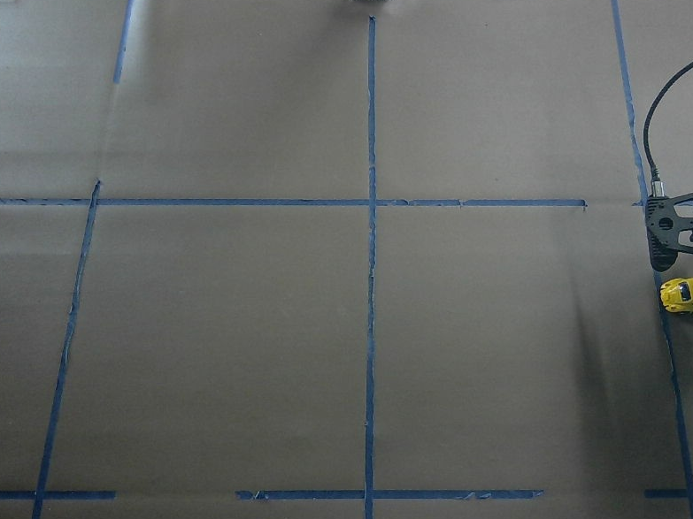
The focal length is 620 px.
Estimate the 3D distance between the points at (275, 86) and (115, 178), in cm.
27.9
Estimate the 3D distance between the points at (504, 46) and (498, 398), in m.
0.565
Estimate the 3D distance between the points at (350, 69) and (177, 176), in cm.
31.7
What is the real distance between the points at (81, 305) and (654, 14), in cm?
99.6
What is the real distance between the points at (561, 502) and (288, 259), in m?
0.476
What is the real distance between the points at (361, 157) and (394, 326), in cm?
26.9
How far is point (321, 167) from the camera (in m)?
0.922
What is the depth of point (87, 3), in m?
1.025
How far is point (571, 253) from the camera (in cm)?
87.2
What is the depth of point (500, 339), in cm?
82.8
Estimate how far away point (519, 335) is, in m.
0.830
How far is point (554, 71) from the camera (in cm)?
98.5
